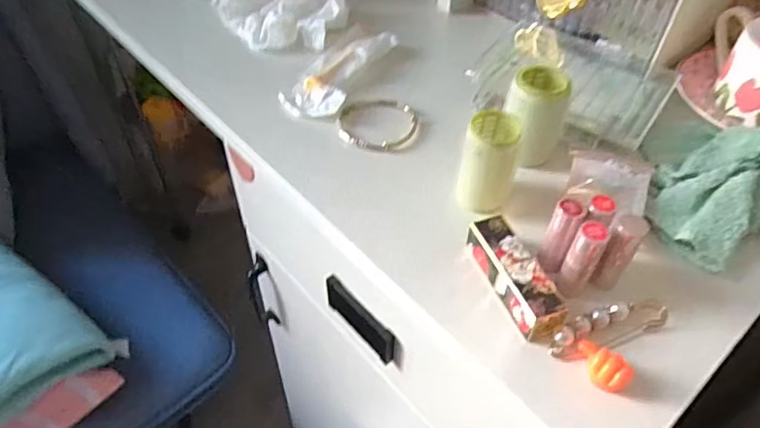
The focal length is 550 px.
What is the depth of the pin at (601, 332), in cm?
31.2
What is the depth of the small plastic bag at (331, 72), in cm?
47.5
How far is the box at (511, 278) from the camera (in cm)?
32.6
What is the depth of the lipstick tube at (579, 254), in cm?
31.3
